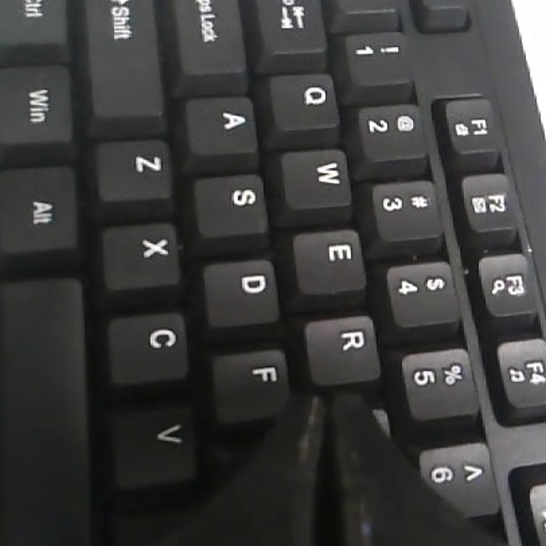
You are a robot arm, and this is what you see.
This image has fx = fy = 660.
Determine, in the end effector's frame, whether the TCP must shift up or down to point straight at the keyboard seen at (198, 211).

up

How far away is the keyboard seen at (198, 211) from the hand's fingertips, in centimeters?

5.9

